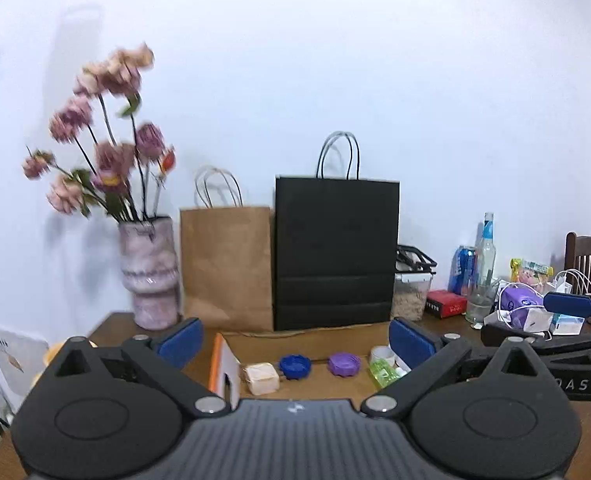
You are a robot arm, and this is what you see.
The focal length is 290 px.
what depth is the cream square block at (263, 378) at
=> 39.5 centimeters
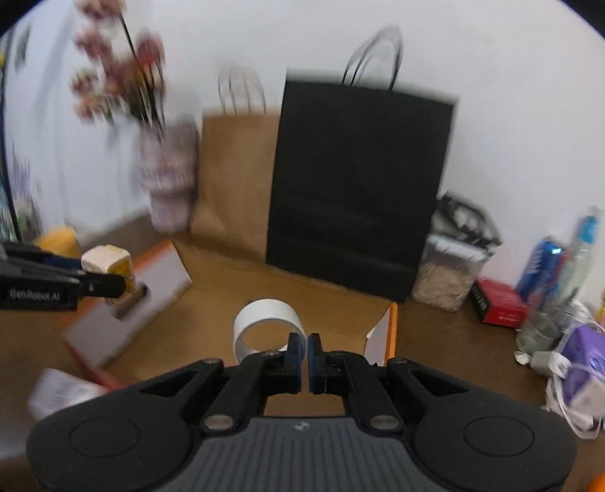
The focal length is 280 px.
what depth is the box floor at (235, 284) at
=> 39.6 centimeters
